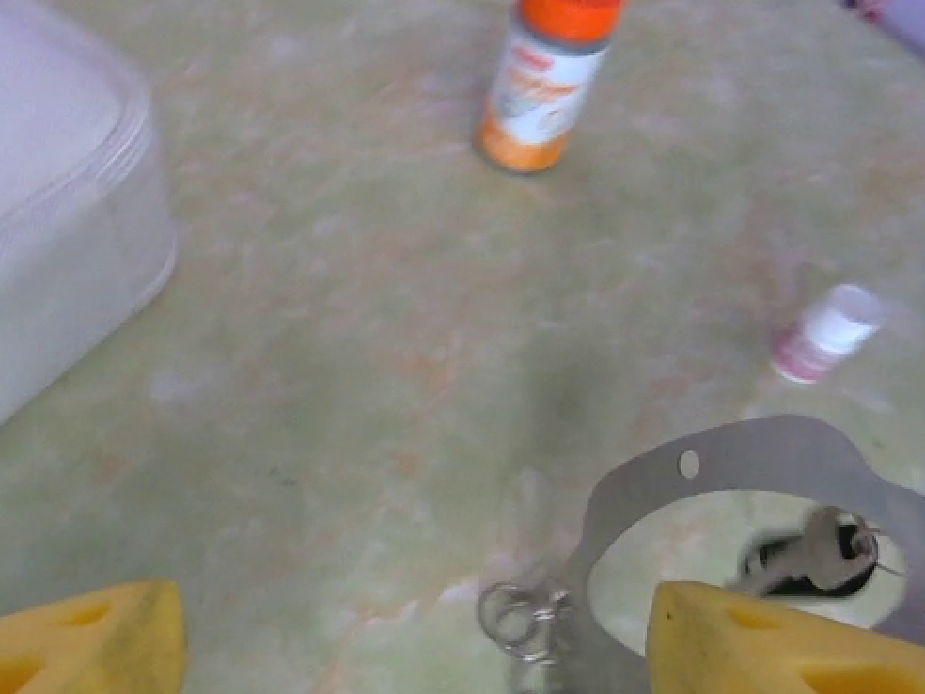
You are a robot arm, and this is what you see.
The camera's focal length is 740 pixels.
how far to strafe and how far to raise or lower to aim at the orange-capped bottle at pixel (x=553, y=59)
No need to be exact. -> Roughly 66 millimetres to the right and 16 millimetres up.
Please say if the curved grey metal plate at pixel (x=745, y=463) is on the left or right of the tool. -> For the curved grey metal plate at pixel (x=745, y=463), it's right.
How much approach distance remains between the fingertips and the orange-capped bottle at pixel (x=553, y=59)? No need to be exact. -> 321 millimetres more.
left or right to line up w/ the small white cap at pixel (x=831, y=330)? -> Right.
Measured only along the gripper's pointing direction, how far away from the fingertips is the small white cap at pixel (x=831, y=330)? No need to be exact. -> About 243 millimetres, forward only.
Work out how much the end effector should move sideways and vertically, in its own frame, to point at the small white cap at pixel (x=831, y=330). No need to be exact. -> The sideways and vertical offset from the gripper's axis to the small white cap at pixel (x=831, y=330) is 197 millimetres to the right and 94 millimetres down.
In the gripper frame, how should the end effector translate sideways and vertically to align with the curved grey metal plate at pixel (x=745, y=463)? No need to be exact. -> The in-plane displacement from the gripper axis to the curved grey metal plate at pixel (x=745, y=463) amounts to 71 millimetres to the right and 29 millimetres down.
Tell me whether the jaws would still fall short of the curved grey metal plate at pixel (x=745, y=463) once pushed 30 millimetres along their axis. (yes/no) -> yes
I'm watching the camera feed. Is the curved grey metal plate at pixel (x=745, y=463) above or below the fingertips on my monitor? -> In the shot, the curved grey metal plate at pixel (x=745, y=463) is above the fingertips.
